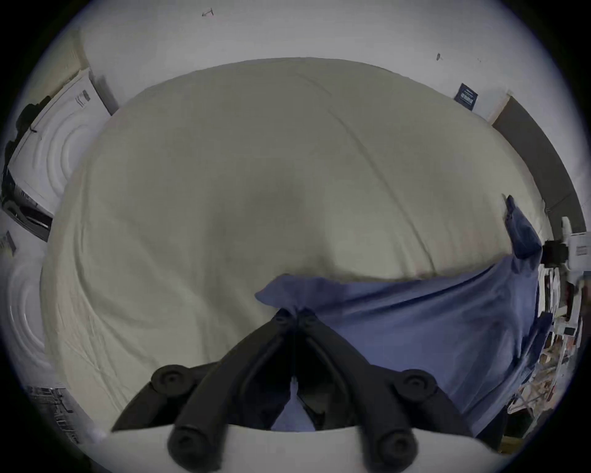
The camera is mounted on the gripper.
> Hey, which is nearer the camera, the surface at (x=198, y=199) or the surface at (x=376, y=117)?
The surface at (x=198, y=199)
> how far away is the surface at (x=228, y=214) from the camera in this shot
Answer in mm.
156 millimeters
> What distance separates the surface at (x=424, y=113) from the surface at (x=300, y=101) in mm?
308 millimeters
